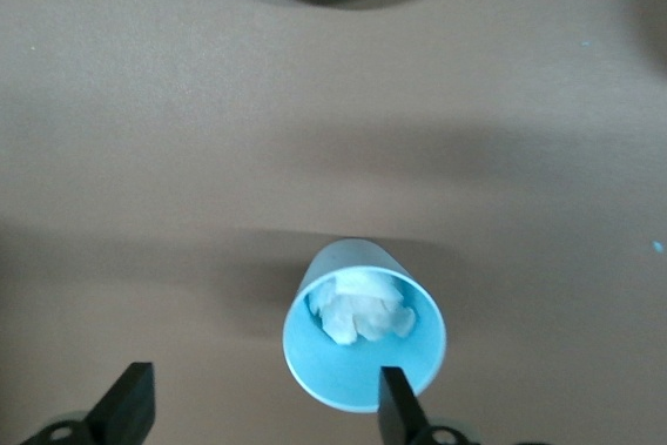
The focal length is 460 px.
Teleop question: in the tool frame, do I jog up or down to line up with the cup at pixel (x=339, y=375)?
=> In the end effector's frame, the vertical direction toward the cup at pixel (x=339, y=375) is down.
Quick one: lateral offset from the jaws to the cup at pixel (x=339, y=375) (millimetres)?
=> I need to move sideways to line up with the cup at pixel (x=339, y=375), and the move is 35 mm to the right.
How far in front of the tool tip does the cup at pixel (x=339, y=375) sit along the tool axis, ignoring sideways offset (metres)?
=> The forward offset of the cup at pixel (x=339, y=375) from the gripper's fingertips along the gripper's axis is 0.084 m.
